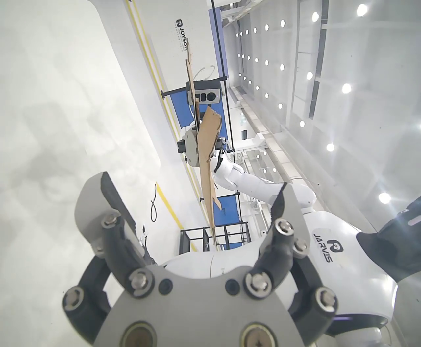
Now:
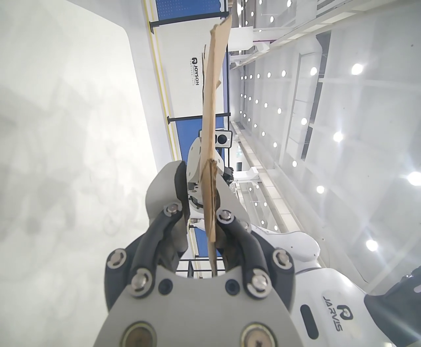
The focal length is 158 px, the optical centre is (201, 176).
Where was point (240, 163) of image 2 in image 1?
[245, 131]
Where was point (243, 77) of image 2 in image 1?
[238, 34]
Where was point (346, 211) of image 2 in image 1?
[357, 166]
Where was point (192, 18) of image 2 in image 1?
out of view
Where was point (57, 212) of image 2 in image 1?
[60, 178]
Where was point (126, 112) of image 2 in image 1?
[109, 86]
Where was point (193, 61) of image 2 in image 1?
[178, 24]
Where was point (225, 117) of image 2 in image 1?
[222, 82]
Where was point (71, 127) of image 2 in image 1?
[57, 104]
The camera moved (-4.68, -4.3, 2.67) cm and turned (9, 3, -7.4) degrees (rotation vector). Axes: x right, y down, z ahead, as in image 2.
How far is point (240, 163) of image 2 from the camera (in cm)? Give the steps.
In image 1: (245, 131)
Lens distortion: small
Without the rotation = (245, 131) rotated by (-9, -3, 7.4) degrees = (239, 162)
Disparity in x = 239 - 240 = -1 px, too small to triangulate
Depth by eye ≈ 686.8 cm
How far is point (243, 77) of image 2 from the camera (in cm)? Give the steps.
In image 1: (238, 34)
Lens distortion: too large to triangulate
Depth by eye ≈ 661.5 cm
